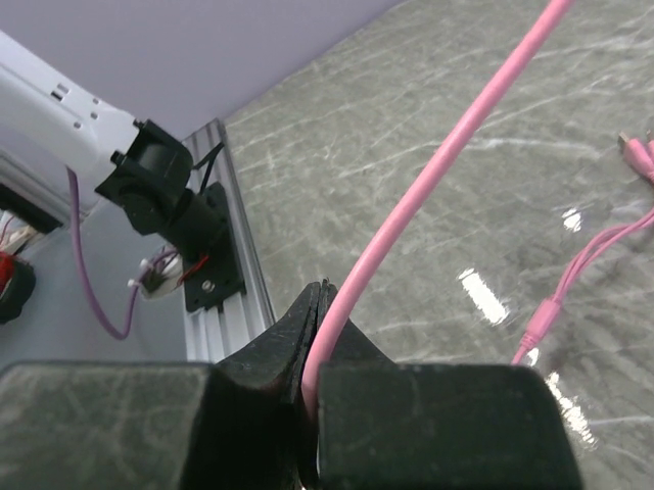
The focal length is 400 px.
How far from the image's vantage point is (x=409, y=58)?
0.541 meters

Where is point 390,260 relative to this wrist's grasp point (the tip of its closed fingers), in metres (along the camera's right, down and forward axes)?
(0.056, -0.002, 0.211)

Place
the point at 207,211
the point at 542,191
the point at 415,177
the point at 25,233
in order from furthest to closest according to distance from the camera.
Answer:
the point at 25,233, the point at 207,211, the point at 415,177, the point at 542,191

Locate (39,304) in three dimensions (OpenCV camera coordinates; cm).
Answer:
(-44.0, 9.3, 59.2)

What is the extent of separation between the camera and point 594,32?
41.5cm

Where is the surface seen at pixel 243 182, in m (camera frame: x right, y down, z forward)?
(-0.123, -0.082, 0.544)

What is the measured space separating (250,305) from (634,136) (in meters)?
0.370

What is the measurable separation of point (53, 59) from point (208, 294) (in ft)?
1.433

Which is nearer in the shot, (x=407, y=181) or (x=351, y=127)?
(x=407, y=181)

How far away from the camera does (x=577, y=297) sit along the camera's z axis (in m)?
0.272

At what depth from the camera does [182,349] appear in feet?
1.338

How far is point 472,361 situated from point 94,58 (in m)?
0.646

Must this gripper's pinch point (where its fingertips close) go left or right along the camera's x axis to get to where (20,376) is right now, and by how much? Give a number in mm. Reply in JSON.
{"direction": "left", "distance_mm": 21}

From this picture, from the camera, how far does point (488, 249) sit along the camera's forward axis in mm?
323

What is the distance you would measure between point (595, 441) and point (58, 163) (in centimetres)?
77.2

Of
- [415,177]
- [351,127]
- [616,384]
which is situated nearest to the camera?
[616,384]

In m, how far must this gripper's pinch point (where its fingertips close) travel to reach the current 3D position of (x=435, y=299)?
0.191

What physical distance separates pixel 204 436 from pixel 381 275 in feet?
1.073

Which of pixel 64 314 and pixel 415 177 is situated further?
pixel 64 314

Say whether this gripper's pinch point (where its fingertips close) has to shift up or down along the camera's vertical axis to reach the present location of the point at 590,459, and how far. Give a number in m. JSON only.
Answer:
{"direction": "down", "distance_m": 0.102}

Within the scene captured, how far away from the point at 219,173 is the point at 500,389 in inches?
23.33

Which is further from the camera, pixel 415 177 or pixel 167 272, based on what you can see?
pixel 167 272

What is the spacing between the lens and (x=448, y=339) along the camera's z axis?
29.5 centimetres

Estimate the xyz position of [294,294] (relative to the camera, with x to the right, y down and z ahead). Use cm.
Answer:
(-3.8, 5.0, 38.7)

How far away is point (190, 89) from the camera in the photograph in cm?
65.3

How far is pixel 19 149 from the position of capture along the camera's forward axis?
24.20 inches

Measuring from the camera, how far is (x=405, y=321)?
12.57 inches
